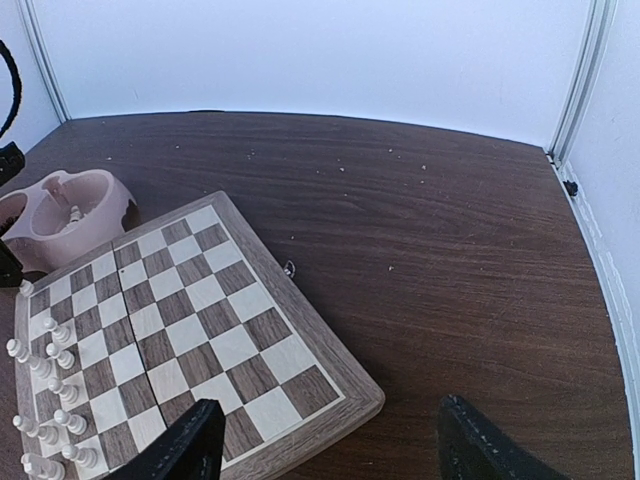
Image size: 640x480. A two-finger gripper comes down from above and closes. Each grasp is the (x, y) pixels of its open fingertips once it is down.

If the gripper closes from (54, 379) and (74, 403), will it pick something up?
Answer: No

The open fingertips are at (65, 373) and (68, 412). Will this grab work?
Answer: No

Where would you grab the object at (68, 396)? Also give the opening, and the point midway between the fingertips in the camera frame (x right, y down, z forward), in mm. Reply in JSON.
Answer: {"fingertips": [[56, 409], [72, 373]], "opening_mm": 35, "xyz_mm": [-215, 127, 203]}

